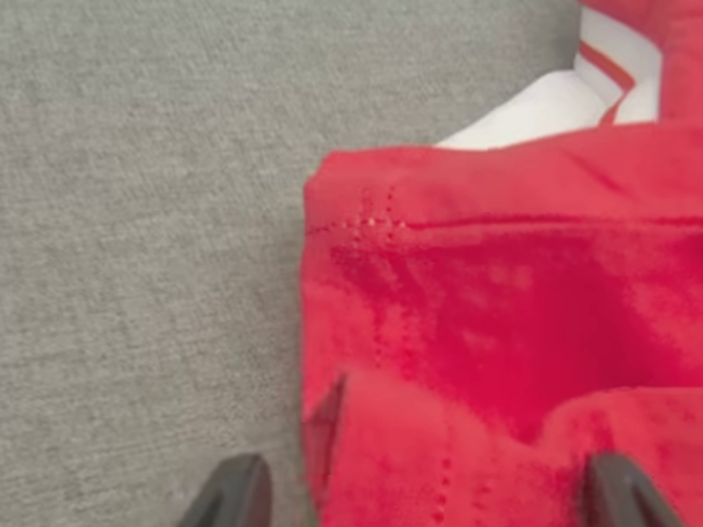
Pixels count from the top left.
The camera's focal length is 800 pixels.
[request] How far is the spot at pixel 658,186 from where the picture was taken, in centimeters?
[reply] Roughly 13 centimeters.
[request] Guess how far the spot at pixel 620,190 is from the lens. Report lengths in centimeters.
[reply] Roughly 13 centimeters from the viewpoint.
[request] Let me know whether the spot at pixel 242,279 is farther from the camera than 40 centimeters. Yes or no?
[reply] No.
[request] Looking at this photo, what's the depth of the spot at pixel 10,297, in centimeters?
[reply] The spot at pixel 10,297 sits about 15 centimeters away.
